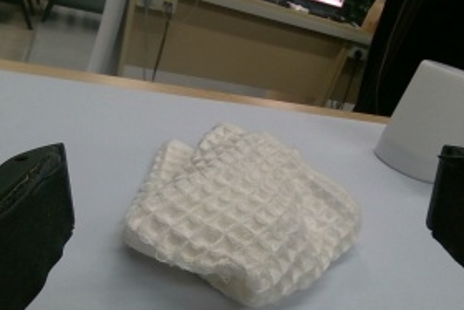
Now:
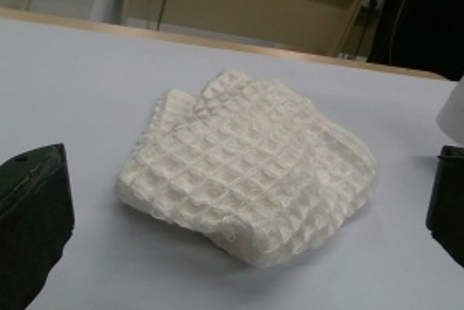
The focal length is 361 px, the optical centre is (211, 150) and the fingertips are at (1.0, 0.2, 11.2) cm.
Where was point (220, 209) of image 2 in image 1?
[216, 252]
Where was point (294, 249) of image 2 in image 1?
[283, 290]
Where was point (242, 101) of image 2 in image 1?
[236, 154]
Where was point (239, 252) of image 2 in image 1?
[234, 293]
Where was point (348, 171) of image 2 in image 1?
[333, 217]
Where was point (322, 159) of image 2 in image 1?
[309, 207]
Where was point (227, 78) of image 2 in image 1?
[222, 131]
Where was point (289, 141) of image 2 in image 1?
[278, 190]
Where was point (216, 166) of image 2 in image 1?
[213, 213]
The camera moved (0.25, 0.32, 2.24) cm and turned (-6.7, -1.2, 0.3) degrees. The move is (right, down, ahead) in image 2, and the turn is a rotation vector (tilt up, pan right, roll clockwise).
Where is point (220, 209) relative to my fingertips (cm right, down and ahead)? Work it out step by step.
Same point in image 1: (216, 252)
Lens distortion: small
Without the rotation = (216, 252) rotated by (6.7, 1.2, -0.3) degrees = (224, 208)
Disparity in x = 224 - 220 = 4 px, too small to triangulate
Depth by eye ≈ 14.8 cm
Right of the camera = (x - centre x) · depth / focal length = (220 - 211) · 14.8 / 361 = 0.4 cm
Down from the camera = (y - centre y) · depth / focal length = (209 - 150) · 14.8 / 361 = 2.4 cm
From the fingertips = (right, down, depth) - fingertips = (0.4, 2.4, 14.8) - (1.0, 0.2, 11.2) = (-0.6, 2.2, 3.6) cm
Would closing now pinch that exact spot? no
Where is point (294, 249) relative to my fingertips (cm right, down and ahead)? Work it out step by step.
Same point in image 1: (283, 290)
Lens distortion: small
Without the rotation = (283, 290) rotated by (6.7, 1.2, -0.3) degrees = (289, 243)
Disparity in y = 243 - 249 = -6 px, too small to triangulate
Depth by eye ≈ 16.1 cm
Right of the camera = (x - centre x) · depth / focal length = (294 - 211) · 16.1 / 361 = 3.7 cm
Down from the camera = (y - centre y) · depth / focal length = (249 - 150) · 16.1 / 361 = 4.4 cm
From the fingertips = (right, down, depth) - fingertips = (3.7, 4.4, 16.1) - (1.0, 0.2, 11.2) = (2.7, 4.2, 4.9) cm
Would closing now pinch that exact spot? no
